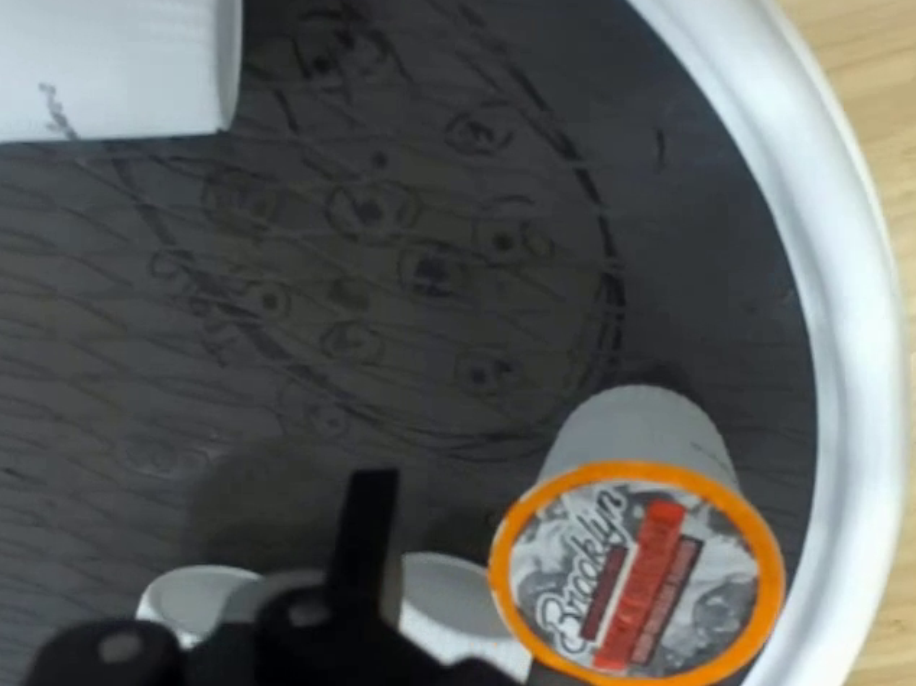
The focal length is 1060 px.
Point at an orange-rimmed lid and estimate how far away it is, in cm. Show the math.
Position in the image: (634, 555)
Edges: (500, 528), (773, 625)
Span in the image = √((773 − 500)² + (625 − 528)²) = 290 px
Actual span ≈ 5.1 cm
Depth = focal length × actual span / span in the image = 1060 × 5.1 / 290 = 18.6 cm
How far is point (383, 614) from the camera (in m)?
0.12
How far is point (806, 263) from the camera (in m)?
0.20
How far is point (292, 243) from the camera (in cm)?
21.1
